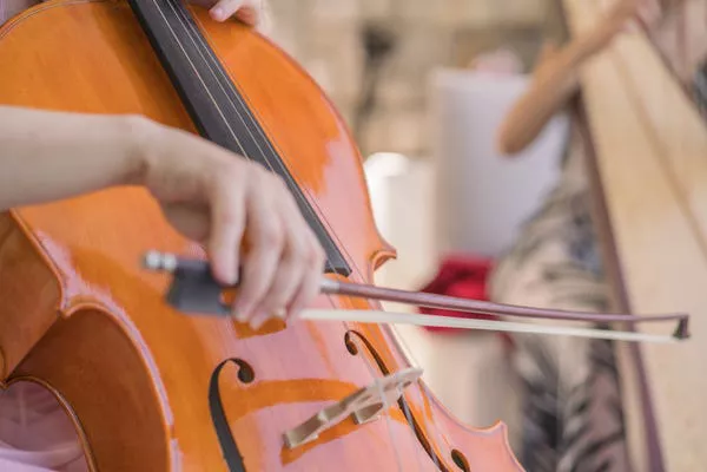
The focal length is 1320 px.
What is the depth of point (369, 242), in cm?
142.7
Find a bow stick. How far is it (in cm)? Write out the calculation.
Position in the image: (209, 299)
Edges: (143, 266), (685, 336)
Apparent size = √((685 - 143)² + (336 - 266)²) = 547 px
Real size ≈ 40.0 cm
Depth = focal length · real size / apparent size = 1320 · 40.0 / 547 = 96.5 cm
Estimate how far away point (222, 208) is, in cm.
97.3
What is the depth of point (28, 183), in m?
1.033
